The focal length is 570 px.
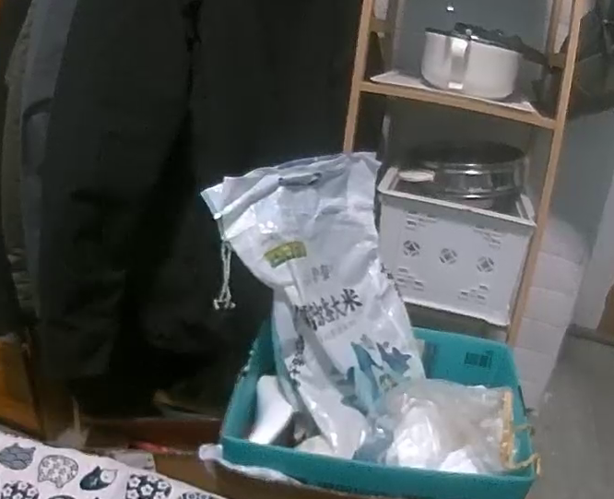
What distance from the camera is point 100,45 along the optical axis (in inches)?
24.00

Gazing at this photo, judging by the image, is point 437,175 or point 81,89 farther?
point 437,175

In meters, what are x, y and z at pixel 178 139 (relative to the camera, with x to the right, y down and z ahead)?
(-0.154, -0.137, 0.674)

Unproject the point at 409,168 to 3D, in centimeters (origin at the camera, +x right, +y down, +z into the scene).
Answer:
(16.0, -13.2, 88.9)

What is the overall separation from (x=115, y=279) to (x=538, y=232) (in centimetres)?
57.2

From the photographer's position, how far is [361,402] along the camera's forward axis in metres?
0.637

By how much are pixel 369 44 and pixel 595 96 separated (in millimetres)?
340

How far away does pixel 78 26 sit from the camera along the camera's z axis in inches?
23.98

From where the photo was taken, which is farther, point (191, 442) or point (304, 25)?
point (191, 442)

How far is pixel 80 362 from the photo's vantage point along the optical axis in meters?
0.703

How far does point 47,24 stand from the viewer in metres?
0.626

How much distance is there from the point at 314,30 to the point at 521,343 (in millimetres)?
777

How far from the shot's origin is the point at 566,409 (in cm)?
123.8

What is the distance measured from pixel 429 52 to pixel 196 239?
0.437m

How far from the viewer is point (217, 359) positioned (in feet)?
2.545

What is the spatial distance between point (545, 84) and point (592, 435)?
2.653ft

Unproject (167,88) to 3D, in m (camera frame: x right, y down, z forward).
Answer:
(-0.160, -0.194, 0.638)

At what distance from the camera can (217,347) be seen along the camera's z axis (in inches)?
29.48

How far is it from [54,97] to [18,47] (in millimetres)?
113

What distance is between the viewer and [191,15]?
652mm

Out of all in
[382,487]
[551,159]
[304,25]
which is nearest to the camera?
[382,487]

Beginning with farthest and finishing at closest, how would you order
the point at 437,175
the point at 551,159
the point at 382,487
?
the point at 437,175, the point at 551,159, the point at 382,487

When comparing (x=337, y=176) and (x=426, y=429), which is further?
(x=337, y=176)
